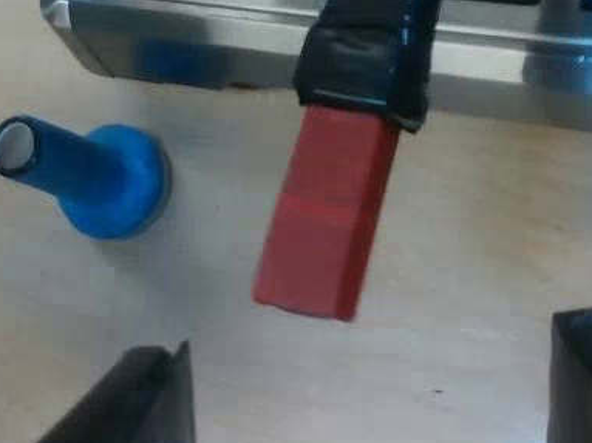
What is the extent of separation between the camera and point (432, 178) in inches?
14.65

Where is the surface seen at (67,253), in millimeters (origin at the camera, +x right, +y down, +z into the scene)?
(-103, 14, 436)

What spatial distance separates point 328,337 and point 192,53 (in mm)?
125

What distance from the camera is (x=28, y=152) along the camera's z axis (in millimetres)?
364

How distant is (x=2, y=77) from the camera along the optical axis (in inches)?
18.55

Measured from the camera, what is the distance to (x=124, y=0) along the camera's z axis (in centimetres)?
37.8

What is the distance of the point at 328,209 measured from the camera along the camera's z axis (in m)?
0.21

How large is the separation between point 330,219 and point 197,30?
0.578ft

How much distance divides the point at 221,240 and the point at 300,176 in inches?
7.57

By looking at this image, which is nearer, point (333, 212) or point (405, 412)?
point (333, 212)

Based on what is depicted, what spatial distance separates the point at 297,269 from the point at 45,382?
249mm

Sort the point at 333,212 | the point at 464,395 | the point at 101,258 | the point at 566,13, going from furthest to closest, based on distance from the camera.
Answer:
the point at 101,258
the point at 464,395
the point at 566,13
the point at 333,212

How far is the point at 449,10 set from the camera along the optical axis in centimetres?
32.1

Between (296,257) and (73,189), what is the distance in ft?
0.65

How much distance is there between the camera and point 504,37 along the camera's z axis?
1.022 feet

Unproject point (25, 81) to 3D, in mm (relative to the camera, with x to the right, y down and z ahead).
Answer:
(-130, -68, 465)

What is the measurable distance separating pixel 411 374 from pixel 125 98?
0.18 m

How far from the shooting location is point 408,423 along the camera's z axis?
358 millimetres

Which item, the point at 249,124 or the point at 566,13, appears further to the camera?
the point at 249,124

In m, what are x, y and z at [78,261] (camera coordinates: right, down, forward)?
(-0.098, 0.018, 0.433)

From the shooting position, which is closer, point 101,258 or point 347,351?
point 347,351

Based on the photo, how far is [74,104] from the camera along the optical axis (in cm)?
45.0

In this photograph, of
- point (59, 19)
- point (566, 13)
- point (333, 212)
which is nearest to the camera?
point (333, 212)
